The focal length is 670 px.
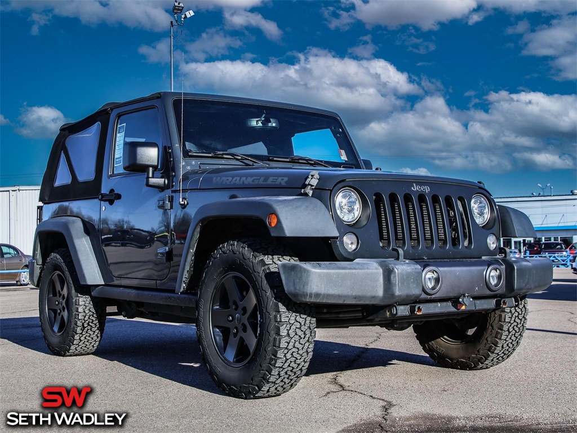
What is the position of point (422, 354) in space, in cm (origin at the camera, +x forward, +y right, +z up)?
(636, 128, -131)

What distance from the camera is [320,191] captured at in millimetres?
4164

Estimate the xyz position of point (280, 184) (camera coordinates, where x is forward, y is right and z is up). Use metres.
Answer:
(4.35, -0.05, 0.21)

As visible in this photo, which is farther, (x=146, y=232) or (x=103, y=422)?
(x=146, y=232)

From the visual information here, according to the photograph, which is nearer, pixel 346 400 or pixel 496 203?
pixel 346 400

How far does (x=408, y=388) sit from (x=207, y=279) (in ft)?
5.26

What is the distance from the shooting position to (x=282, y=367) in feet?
13.2

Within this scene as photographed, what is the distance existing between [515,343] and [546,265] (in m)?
0.71

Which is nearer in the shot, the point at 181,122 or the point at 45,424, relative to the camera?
the point at 45,424

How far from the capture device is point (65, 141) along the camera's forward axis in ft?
23.6

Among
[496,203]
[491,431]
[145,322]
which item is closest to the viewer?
[491,431]

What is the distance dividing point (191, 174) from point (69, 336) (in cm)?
227

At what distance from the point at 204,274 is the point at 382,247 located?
47.3 inches

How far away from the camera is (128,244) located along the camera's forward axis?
5582 mm

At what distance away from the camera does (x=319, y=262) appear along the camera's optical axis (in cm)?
393

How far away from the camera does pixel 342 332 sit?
27.0 ft

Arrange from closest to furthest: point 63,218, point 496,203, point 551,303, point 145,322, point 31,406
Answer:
point 31,406 → point 496,203 → point 63,218 → point 145,322 → point 551,303

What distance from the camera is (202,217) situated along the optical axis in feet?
14.7

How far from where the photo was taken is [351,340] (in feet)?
24.4

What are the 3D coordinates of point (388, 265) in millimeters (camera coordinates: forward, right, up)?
(3906, 583, -284)

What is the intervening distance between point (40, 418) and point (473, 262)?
287 cm

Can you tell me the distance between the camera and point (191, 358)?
6184 millimetres

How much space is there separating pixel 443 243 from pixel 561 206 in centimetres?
6018
